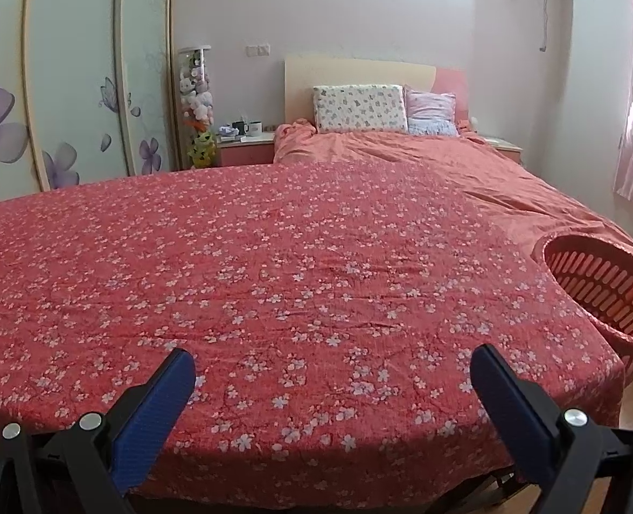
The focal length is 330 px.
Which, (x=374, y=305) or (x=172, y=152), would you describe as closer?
(x=374, y=305)

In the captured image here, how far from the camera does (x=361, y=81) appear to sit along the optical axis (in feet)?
7.277

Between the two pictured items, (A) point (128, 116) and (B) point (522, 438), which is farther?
(A) point (128, 116)

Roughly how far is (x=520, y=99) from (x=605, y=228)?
83.44 inches

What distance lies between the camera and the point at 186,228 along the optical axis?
0.418m

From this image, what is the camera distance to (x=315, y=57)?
2137 millimetres

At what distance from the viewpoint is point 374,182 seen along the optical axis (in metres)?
0.563

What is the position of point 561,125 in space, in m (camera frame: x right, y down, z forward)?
(2.340, -1.275, 2.379)

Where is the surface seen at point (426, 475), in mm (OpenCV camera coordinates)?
(81, 166, 202)

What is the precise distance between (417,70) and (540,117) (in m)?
1.452

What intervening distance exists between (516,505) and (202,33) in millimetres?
3106

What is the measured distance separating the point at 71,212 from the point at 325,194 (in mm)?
469

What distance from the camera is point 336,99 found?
2.147 m

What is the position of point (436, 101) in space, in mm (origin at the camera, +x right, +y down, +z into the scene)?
(916, -1206, 2253)

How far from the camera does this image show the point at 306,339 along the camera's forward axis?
25.4 cm

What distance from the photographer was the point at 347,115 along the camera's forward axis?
7.076 ft

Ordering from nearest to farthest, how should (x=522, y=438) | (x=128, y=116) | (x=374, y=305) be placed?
(x=522, y=438)
(x=374, y=305)
(x=128, y=116)

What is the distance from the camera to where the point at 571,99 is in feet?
7.121

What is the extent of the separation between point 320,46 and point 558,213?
2.010 m

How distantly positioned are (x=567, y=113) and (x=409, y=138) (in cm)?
184.2

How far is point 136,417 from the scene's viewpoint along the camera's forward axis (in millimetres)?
70

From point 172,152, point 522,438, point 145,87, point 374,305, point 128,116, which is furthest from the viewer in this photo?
point 172,152

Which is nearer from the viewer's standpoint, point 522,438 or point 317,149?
point 522,438
